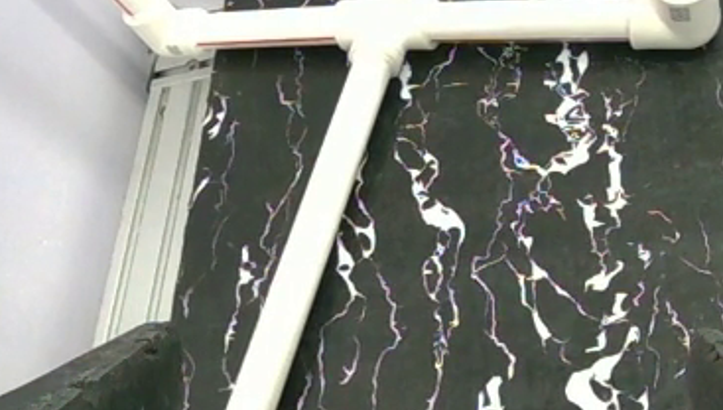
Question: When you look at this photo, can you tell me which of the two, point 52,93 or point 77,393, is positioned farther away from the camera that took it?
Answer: point 52,93

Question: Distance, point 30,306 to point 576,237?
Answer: 35.0 cm

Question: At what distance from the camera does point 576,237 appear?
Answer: 45.0 cm

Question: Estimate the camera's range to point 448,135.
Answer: 51.9 cm

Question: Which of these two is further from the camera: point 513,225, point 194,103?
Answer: point 194,103

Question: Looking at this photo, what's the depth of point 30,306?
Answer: 56.5 cm

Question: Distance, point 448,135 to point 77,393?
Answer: 42.1 cm

